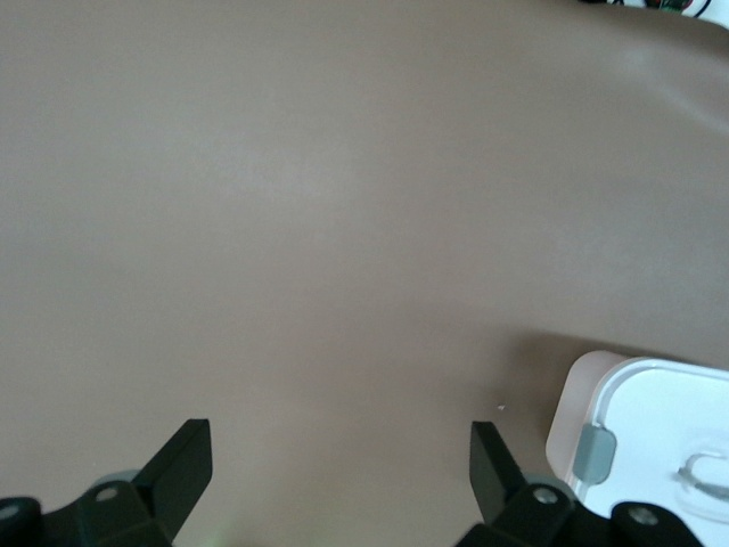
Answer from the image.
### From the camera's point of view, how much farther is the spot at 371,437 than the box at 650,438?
17.8 cm

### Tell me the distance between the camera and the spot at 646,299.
63.2 cm

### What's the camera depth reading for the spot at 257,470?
68.2 cm

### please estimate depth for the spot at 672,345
63.6 cm

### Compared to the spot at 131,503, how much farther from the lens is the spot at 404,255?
54.1 cm

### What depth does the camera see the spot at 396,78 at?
62.1 cm

